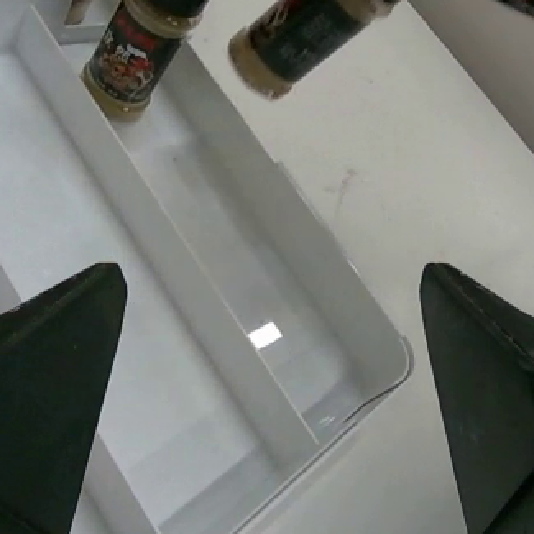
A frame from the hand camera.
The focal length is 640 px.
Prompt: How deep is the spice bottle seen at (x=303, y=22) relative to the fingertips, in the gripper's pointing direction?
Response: 6.7 inches

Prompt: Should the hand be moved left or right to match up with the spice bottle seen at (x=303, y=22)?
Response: Right

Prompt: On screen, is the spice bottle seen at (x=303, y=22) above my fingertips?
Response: Yes

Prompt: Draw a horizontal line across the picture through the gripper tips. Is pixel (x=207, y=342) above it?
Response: No

